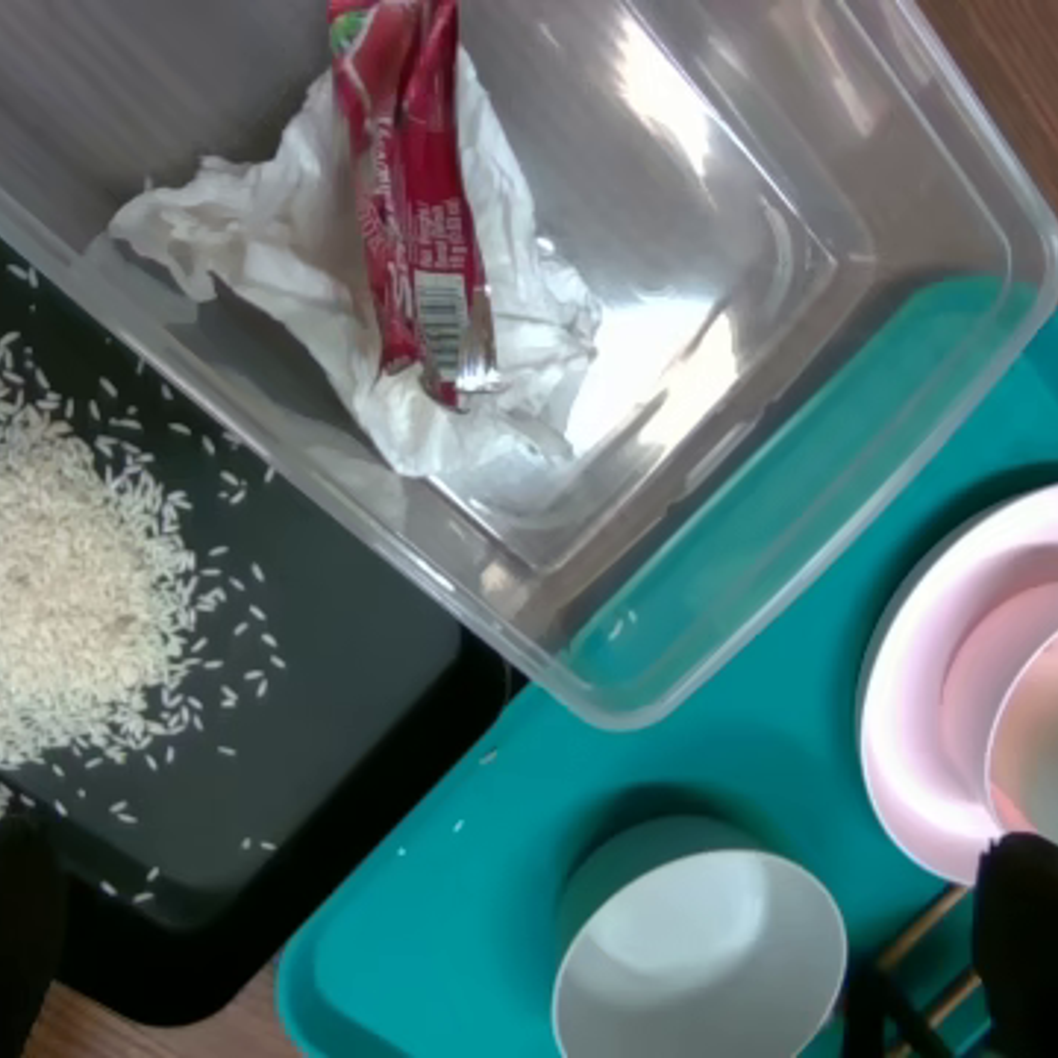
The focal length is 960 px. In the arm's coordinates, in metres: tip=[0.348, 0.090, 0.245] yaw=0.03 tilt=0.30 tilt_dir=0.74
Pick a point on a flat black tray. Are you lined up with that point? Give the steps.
Flat black tray: at (348, 706)
Spot straight below the gripper: (364, 463)
Offset right in the image ≈ -0.006 m
Offset up in the image ≈ -0.099 m
Image right, in the arm's axes = (cos(yaw), sin(yaw)) = (cos(0.03), sin(0.03)) = (1.000, 0.030)
Image up, in the arm's axes = (-sin(yaw), cos(yaw)) = (-0.030, 1.000)
Move = offset right * image right + offset up * image up = -0.006 * (1.000, 0.030) + (-0.099) * (-0.030, 1.000) = (-0.003, -0.099) m
New position = tip + move = (0.348, 0.090) + (-0.003, -0.099) = (0.345, -0.009) m
Distance to move = sqrt((-0.003)^2 + (-0.099)^2) = 0.099 m
Lined up (within 0.02 m)? 0.099 >= 0.02, so no
